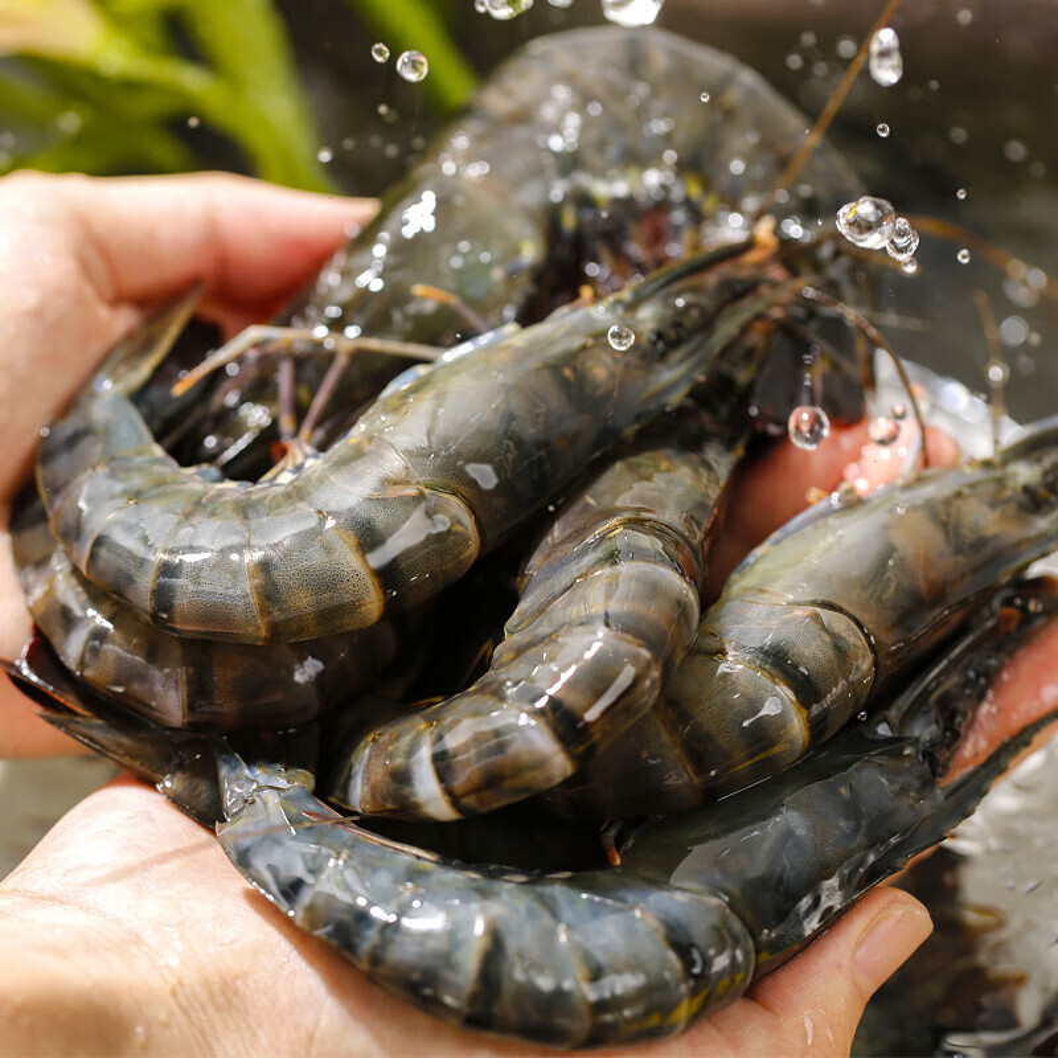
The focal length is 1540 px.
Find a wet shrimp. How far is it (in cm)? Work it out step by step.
Pixel: (376, 472)
Edge pixels: (85, 573), (788, 292)
Size in the image = √((788 − 85)² + (573 − 292)²) = 757 px
Physical size ≈ 10.8 cm
Depth = focal length × physical size / size in the image = 1540 × 10.8 / 757 = 22.0 cm
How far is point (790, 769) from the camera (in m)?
0.21
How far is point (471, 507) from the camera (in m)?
0.22
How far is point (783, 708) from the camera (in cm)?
20.7
